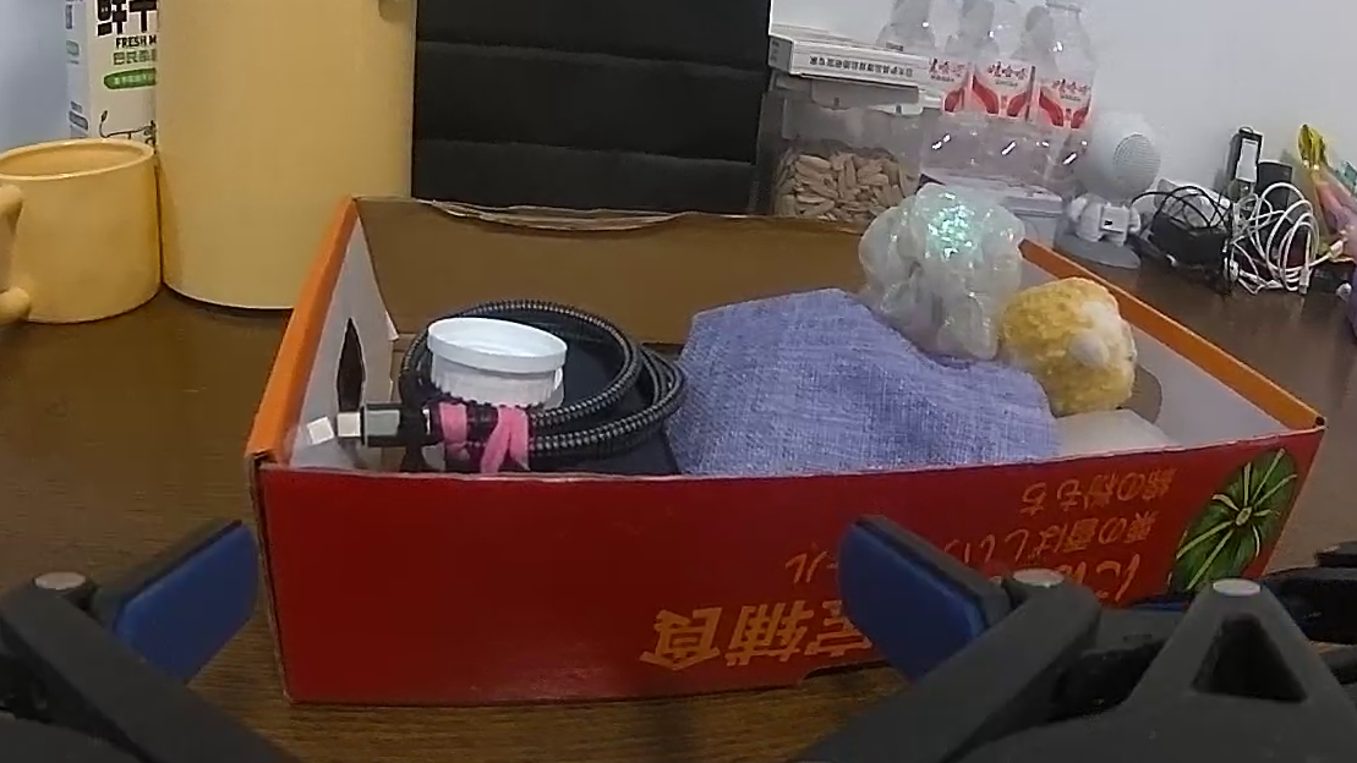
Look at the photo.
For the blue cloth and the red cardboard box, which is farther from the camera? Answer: The blue cloth, it's more distant.
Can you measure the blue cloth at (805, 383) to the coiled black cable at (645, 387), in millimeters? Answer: About 53 mm, straight-line.
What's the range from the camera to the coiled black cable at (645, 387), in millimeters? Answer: It's about 294 mm away.
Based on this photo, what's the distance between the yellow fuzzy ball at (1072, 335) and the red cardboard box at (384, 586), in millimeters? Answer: Somewhere around 244 mm.
